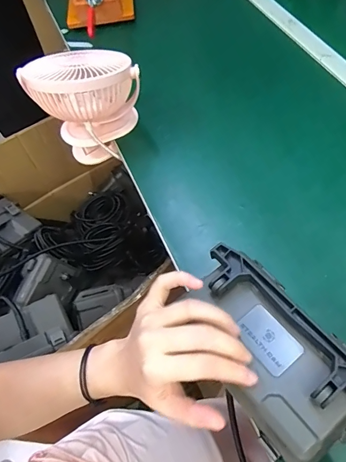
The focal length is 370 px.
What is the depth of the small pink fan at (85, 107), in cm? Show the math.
Edge pixels: (15, 76), (140, 76)
Real span ≈ 19.4 cm
Span in pixels = 140 - 15 = 125 px
Distance from the camera = focal length × real span / span in pixels = 370 × 19.4 / 125 = 57.4 cm
